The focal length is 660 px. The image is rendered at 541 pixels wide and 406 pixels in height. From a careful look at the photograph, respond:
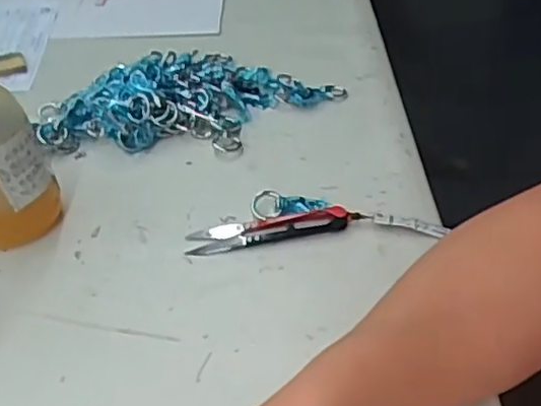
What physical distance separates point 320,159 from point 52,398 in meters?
0.254

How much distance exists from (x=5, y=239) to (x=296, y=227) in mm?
191

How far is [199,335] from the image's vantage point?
1.225 feet

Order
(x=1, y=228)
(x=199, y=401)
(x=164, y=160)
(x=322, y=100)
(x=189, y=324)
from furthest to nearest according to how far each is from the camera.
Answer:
(x=322, y=100) → (x=164, y=160) → (x=1, y=228) → (x=189, y=324) → (x=199, y=401)

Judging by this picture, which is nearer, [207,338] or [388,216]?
[207,338]

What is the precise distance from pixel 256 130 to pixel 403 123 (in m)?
0.118

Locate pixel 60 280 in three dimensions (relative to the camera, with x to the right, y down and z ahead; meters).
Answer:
(-0.131, 0.048, 0.416)

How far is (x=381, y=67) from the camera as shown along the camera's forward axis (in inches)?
23.83

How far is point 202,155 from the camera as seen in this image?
0.512 m

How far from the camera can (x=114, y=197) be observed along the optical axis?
1.558 feet

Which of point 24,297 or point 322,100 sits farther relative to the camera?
point 322,100

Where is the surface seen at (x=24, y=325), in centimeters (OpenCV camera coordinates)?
(-14.3, 7.1, 38.8)

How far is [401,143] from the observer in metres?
0.505

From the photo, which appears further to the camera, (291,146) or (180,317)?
(291,146)

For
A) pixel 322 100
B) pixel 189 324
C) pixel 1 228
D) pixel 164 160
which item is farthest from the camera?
pixel 322 100

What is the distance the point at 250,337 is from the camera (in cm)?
36.9

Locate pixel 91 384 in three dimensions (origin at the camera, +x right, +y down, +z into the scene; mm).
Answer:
(-94, 96, 352)

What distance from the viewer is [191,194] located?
473 millimetres

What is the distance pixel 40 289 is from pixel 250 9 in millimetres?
434

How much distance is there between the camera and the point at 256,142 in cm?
52.0

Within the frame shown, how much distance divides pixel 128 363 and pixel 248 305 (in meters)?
0.075

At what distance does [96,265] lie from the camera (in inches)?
16.67

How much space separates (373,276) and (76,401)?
0.181 m
